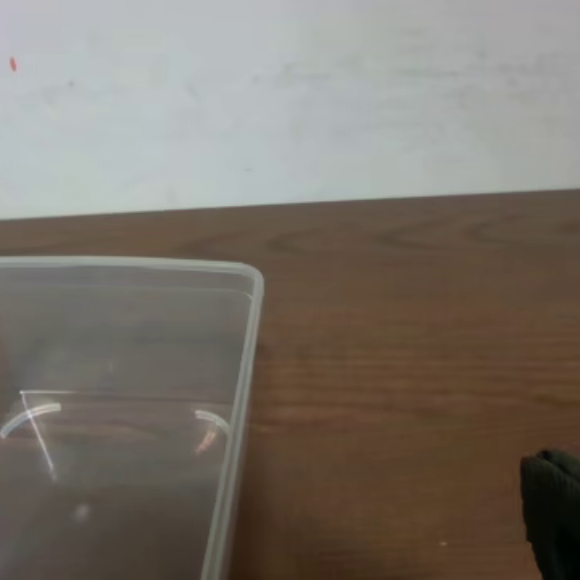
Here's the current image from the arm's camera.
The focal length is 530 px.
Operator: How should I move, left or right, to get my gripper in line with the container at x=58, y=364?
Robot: left
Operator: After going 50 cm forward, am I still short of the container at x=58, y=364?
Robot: no
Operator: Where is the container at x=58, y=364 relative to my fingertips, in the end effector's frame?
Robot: left: 15.2 cm, down: 13.9 cm, forward: 24.1 cm
